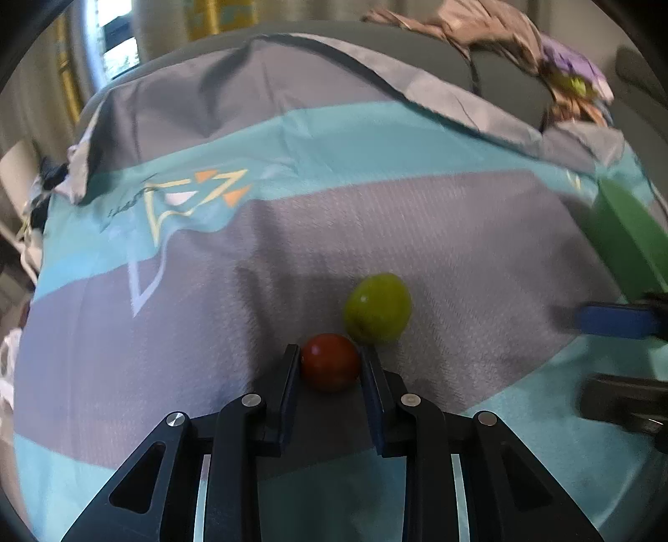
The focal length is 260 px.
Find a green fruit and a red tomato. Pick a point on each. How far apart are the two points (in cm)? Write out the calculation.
Green fruit: pixel (376, 311), depth ~ 11.7 cm
Red tomato: pixel (330, 360), depth ~ 10.7 cm
Gap across the image ~ 2.9 cm
Depth gap = 11.7 - 10.7 = 1.0 cm
Total distance = sqrt(gap across the image**2 + depth gap**2) = sqrt(2.9**2 + 1.0**2) = 3.1 cm
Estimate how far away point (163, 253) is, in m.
0.167
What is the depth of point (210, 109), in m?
0.276
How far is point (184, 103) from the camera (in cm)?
25.1
